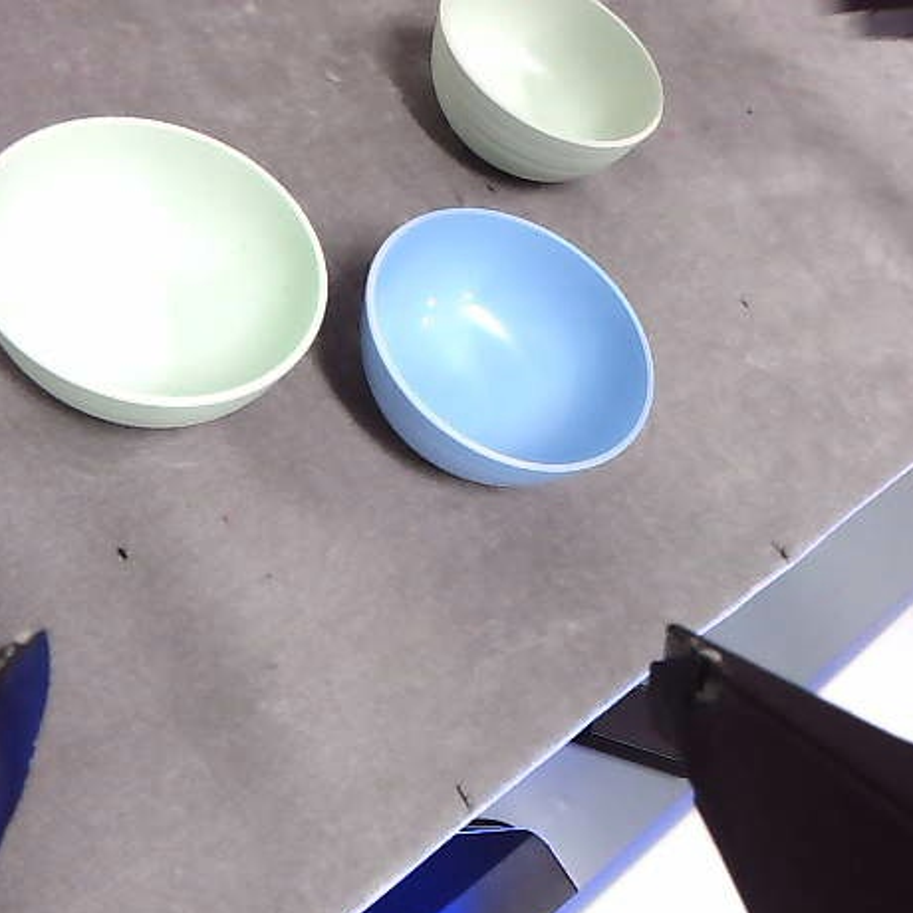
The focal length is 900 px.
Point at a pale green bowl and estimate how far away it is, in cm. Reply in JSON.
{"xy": [143, 270], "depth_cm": 40.1}
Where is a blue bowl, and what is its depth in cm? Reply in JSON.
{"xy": [509, 342], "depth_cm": 45.3}
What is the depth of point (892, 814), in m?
0.07
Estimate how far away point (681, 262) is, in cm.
54.4
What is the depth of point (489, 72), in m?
0.55
